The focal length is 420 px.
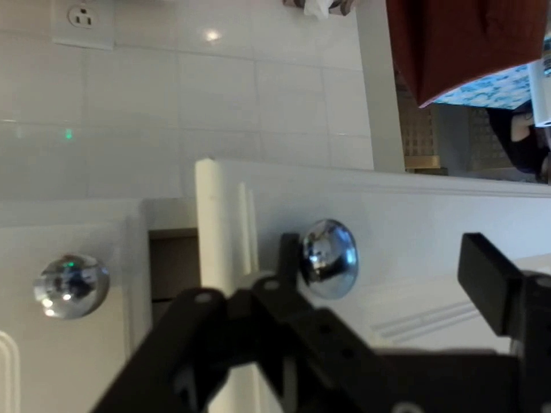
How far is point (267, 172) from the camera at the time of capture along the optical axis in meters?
0.17

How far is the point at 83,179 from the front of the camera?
0.56 meters

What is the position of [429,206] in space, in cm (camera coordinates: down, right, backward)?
(0.0, 8.3, -22.1)

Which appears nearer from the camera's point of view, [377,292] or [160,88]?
[377,292]

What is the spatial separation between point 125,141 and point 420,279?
1.607 feet

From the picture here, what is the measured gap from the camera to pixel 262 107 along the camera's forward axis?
2.188ft

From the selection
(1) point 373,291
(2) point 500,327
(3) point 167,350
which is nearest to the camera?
(3) point 167,350

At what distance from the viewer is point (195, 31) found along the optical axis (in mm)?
647

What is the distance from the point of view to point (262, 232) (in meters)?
0.16

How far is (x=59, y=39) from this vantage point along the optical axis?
1.868 feet

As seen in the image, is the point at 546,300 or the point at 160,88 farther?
the point at 160,88

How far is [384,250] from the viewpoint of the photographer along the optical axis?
0.644ft

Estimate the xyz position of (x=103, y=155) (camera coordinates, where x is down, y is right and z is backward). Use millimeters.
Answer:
(-68, -226, -576)

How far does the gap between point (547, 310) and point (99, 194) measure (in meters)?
0.56

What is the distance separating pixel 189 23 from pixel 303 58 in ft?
0.62

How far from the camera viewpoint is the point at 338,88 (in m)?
0.73

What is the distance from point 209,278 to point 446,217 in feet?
0.47
